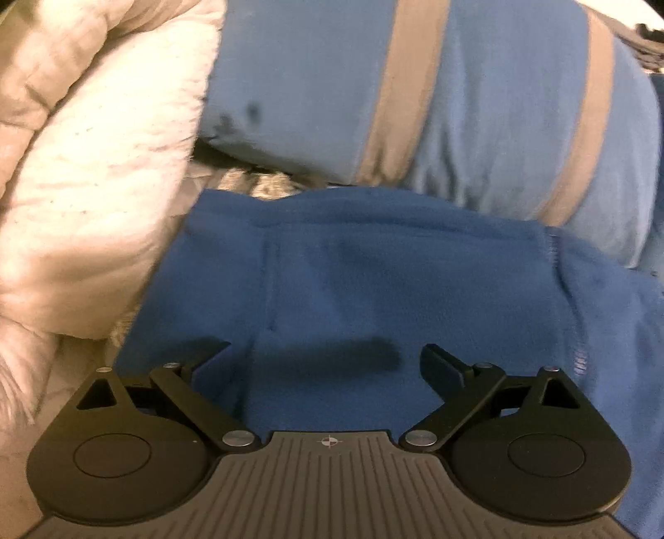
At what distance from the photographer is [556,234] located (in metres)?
0.20

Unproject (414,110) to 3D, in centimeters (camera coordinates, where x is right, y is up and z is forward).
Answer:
(7.4, 14.6, 23.1)

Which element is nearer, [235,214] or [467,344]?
[467,344]

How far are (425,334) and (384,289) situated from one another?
3.6cm

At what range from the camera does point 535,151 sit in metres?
0.23

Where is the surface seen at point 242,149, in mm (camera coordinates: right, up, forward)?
(-84, 123, 268)

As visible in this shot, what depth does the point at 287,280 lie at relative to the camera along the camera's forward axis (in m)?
0.18

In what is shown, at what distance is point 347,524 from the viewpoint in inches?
1.52

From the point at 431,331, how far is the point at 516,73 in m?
0.24

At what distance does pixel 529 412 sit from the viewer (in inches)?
2.45

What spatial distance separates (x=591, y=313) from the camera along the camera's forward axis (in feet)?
0.55

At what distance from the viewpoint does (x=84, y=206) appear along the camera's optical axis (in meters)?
0.14

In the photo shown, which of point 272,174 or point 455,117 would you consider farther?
point 272,174

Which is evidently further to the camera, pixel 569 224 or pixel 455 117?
pixel 569 224

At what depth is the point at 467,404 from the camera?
7.3 centimetres

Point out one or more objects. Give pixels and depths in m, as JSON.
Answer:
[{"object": "bundled cream quilt", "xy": [83, 174], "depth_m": 0.132}, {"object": "blue fleece garment", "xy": [374, 282], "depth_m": 0.183}]

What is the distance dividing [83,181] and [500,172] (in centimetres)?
33.6
